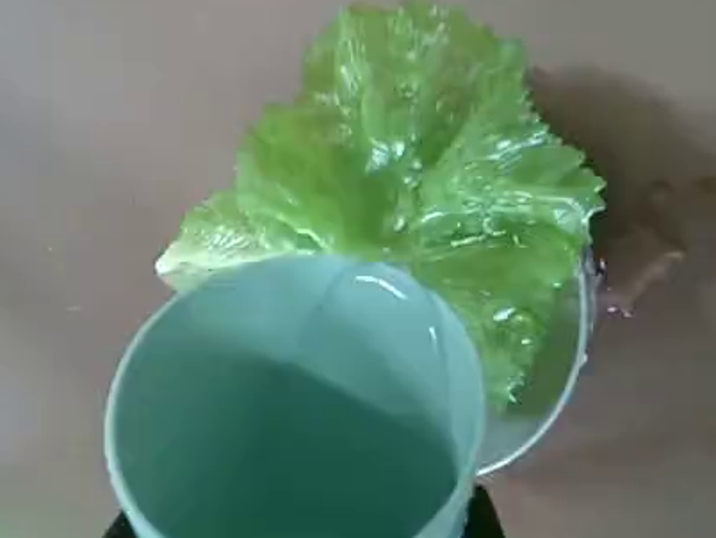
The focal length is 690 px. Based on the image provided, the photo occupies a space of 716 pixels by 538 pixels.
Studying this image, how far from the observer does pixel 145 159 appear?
1.220 ft

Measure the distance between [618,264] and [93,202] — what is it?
0.302m

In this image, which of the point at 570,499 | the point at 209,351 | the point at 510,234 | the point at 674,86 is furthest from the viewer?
the point at 570,499

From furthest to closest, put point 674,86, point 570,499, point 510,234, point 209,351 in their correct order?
point 570,499
point 674,86
point 510,234
point 209,351

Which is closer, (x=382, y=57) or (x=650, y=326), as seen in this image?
(x=382, y=57)

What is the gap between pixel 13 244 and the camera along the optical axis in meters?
0.468

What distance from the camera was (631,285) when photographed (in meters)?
0.227

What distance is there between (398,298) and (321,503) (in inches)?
2.57

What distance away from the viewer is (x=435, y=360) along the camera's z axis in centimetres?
13.3

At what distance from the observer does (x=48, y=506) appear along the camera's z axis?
472 millimetres

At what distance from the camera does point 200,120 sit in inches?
13.49

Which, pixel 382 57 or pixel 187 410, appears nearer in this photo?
pixel 187 410

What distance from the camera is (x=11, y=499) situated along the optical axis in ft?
1.660

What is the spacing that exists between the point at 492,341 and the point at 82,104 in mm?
307

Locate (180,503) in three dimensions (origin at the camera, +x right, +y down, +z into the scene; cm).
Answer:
(-3.7, 4.9, 14.4)

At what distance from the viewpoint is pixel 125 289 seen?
0.395 metres

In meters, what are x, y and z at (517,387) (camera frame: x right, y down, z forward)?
(0.047, 0.035, 0.204)

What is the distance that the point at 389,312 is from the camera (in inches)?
5.37

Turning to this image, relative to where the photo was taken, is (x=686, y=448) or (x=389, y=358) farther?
(x=686, y=448)

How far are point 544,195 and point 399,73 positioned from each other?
5.7 centimetres

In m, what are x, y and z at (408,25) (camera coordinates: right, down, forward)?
(0.015, -0.070, 0.198)

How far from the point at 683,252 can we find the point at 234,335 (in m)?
0.149
